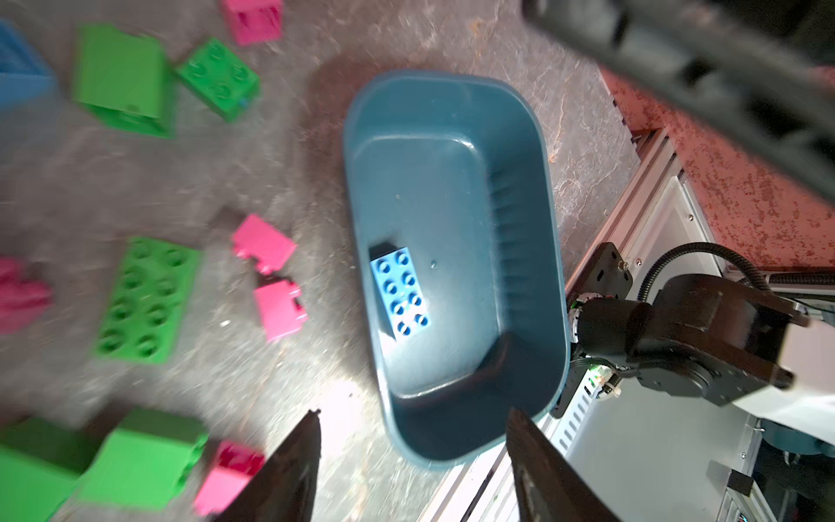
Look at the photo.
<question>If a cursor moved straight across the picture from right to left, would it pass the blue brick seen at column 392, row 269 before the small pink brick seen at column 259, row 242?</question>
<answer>Yes.</answer>
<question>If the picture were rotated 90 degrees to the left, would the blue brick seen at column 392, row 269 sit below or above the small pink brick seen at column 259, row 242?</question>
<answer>Above.</answer>
